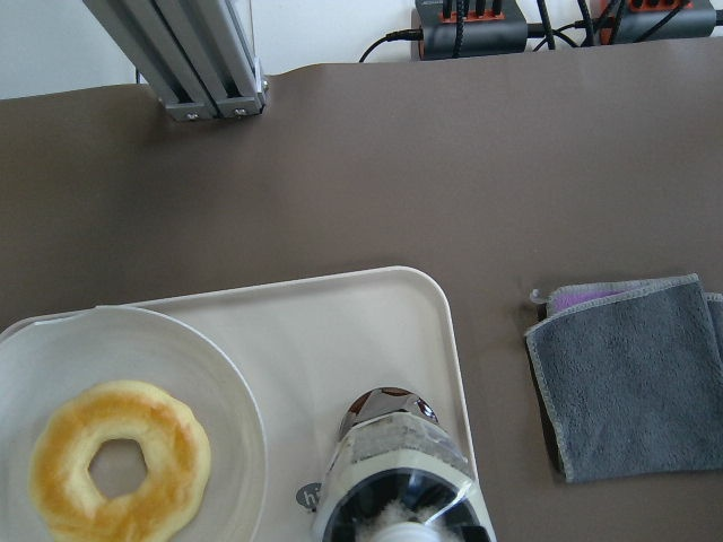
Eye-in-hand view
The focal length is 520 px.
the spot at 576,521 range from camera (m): 0.34
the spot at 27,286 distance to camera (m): 0.36
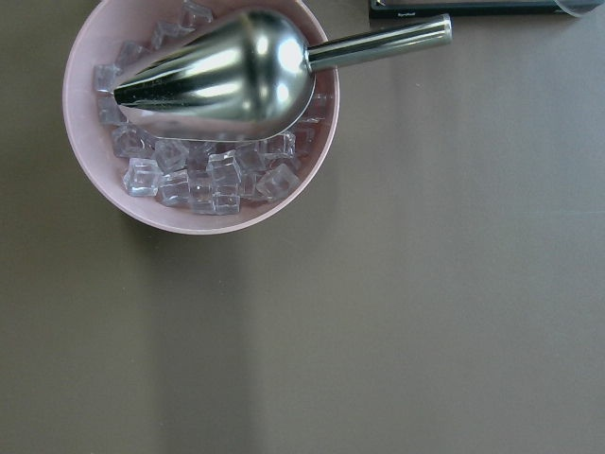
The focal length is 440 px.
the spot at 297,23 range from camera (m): 0.32
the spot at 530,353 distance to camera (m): 0.41
